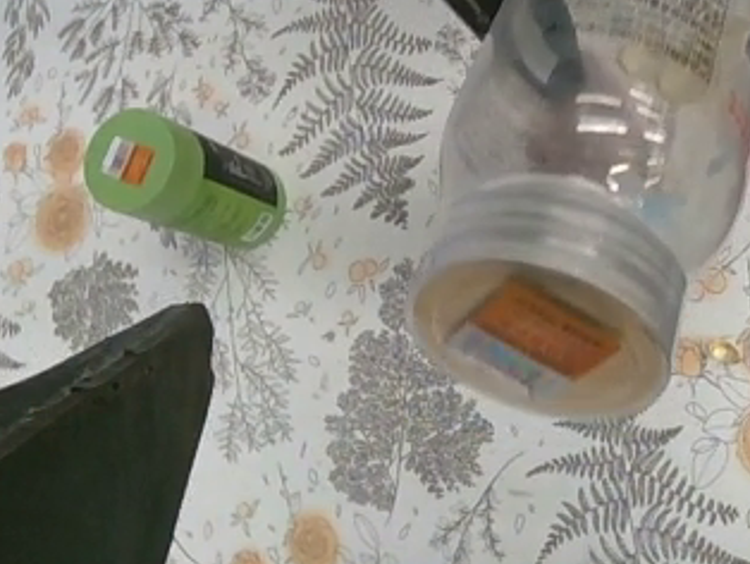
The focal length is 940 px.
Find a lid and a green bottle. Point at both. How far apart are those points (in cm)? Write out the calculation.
Lid: at (545, 297), depth ≈ 12.4 cm
Green bottle: at (158, 173), depth ≈ 42.2 cm
Offset in the image plane ≈ 16.0 cm
Depth offset = 42.2 - 12.4 = 29.8 cm
Distance = sqrt(offset in the image plane^2 + depth offset^2) = sqrt(16.0^2 + 29.8^2) = 33.8 cm
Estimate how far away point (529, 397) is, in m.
0.146
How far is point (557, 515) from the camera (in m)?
0.445
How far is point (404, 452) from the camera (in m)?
0.473
